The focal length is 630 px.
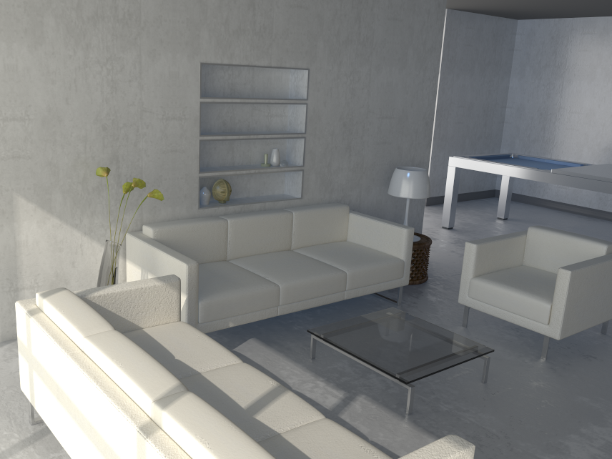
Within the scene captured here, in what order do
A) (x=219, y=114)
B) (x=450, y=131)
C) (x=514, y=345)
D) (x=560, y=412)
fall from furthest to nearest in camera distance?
(x=450, y=131) → (x=219, y=114) → (x=514, y=345) → (x=560, y=412)

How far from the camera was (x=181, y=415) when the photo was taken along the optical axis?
6.00ft

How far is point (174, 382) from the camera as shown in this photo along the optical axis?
202 cm

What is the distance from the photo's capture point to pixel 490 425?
315 cm

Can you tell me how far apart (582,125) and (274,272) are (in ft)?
19.6

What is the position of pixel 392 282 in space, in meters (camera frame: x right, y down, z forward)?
(0.62, 0.39, 4.61)

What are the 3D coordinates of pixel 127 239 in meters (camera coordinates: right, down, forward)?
(-1.15, 0.07, 4.03)

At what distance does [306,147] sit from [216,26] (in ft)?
3.82

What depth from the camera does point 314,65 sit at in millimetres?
4774

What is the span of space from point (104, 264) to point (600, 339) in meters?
3.27

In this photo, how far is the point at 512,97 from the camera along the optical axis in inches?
360

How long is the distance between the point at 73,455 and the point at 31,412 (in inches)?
24.5

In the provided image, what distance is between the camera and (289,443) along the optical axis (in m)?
2.21

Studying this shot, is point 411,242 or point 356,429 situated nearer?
point 356,429

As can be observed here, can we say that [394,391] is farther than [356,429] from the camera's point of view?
Yes

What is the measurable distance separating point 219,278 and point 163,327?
0.81 m

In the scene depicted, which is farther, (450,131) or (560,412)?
(450,131)

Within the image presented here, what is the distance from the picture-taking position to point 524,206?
29.4 ft

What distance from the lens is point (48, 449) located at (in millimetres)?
2705

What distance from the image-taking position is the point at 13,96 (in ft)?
11.4

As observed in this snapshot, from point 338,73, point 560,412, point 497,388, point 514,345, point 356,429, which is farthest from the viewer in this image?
point 338,73

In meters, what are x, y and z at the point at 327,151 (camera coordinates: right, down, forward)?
(0.17, -0.61, 5.05)

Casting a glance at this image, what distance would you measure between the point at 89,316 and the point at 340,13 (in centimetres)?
326
